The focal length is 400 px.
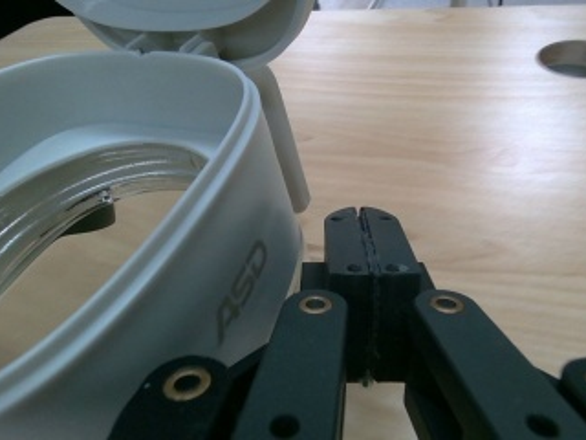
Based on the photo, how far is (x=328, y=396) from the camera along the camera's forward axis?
52mm

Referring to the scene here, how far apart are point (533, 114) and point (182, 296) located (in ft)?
0.702

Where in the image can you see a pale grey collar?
(213, 211)

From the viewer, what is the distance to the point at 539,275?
143mm

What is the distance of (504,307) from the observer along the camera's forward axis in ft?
0.452

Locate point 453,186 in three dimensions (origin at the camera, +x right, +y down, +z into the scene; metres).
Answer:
(0.076, -0.016, 0.183)

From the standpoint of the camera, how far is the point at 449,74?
0.248 meters

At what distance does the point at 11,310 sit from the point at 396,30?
302 millimetres

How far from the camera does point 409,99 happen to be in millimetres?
237

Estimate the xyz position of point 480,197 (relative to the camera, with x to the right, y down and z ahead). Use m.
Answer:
(0.086, -0.010, 0.175)

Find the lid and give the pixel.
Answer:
(185, 19)

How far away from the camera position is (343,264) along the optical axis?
85mm

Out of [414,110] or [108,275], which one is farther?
[414,110]

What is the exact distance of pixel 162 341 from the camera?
0.067 meters

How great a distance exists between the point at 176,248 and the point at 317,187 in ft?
0.456

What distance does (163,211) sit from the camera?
0.693 ft

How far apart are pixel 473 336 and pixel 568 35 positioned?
0.933 ft

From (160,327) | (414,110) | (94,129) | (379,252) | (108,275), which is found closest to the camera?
(160,327)

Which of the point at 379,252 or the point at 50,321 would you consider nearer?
the point at 379,252
